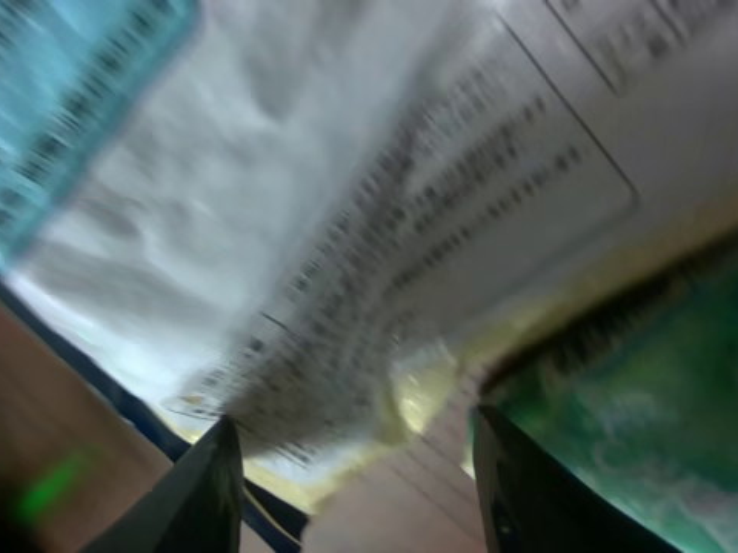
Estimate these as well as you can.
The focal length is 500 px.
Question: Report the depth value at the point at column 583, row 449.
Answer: 9.3 centimetres

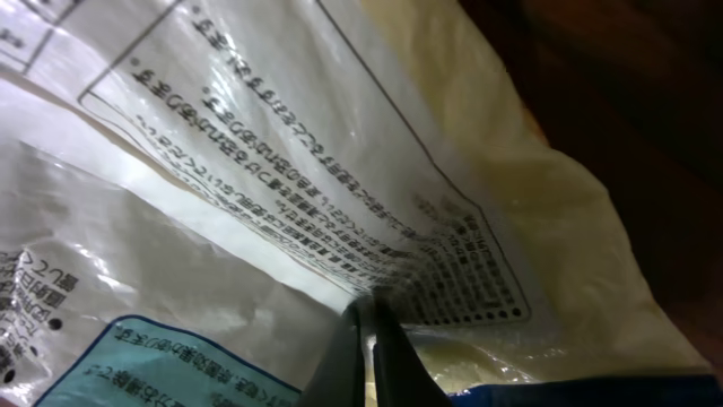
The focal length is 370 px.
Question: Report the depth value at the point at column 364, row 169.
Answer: 6.8 centimetres

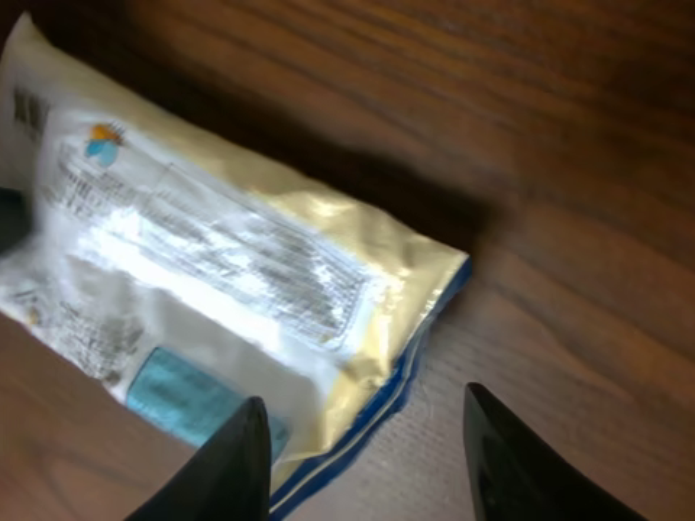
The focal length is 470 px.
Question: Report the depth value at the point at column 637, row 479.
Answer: 16.7 centimetres

